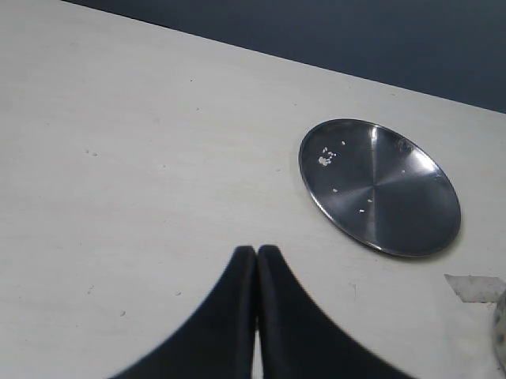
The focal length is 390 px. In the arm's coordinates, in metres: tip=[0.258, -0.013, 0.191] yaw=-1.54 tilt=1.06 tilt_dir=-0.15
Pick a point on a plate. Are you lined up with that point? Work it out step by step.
Plate: at (379, 187)
Going straight down, the gripper lands: below the image
Gap right in the image: about 0.220 m
Gap up in the image: about 0.219 m
Image right, in the arm's axes = (cos(yaw), sin(yaw)) = (cos(-1.54), sin(-1.54)) = (0.031, -1.000)
Image up, in the arm's axes = (-sin(yaw), cos(yaw)) = (1.000, 0.031)
Move = gap right * image right + gap up * image up = 0.220 * (0.031, -1.000) + 0.219 * (1.000, 0.031) = (0.226, -0.213) m
Goal = tip + move = (0.258, -0.013) + (0.226, -0.213) = (0.484, -0.226) m
Distance to move = sqrt(0.226^2 + (-0.213)^2) = 0.311 m
Lined up (within 0.02 m)? 0.311 >= 0.02, so no
